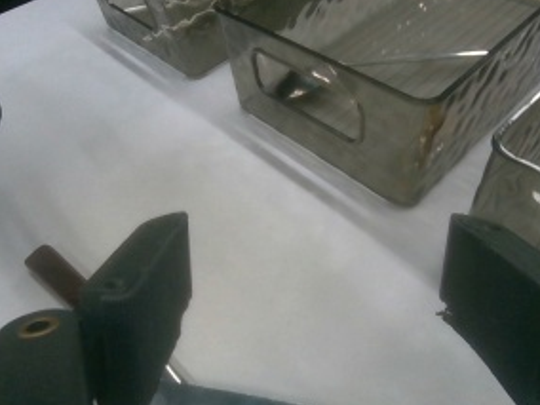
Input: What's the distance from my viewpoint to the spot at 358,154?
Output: Approximately 230 millimetres.
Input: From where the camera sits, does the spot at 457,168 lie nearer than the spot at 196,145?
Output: yes
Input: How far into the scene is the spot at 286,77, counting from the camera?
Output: It's about 302 millimetres away.
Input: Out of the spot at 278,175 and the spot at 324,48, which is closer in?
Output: The spot at 278,175 is closer to the camera.
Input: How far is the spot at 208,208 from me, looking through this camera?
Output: That's 253 millimetres.
